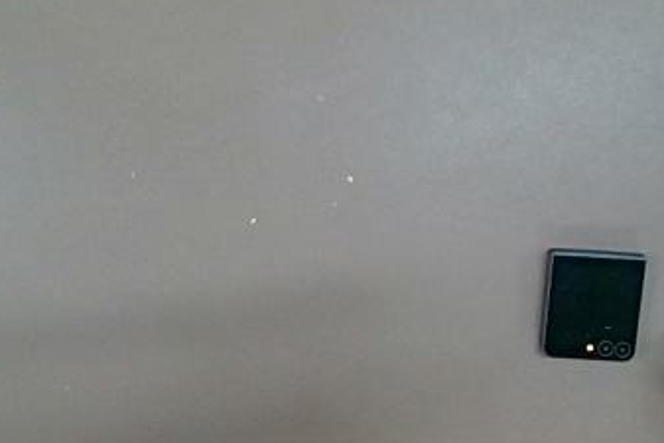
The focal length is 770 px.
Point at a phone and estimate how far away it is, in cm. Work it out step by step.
Location: (592, 286)
Edges: (590, 359), (597, 251)
Size in pixels = √((597 - 590)² + (359 - 251)²) = 108 px
Actual size ≈ 8.4 cm
Depth = focal length × actual size / size in pixels = 770 × 8.4 / 108 = 59.9 cm
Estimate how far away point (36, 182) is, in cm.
58.6
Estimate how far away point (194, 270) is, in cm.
59.6
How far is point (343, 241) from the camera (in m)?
0.588
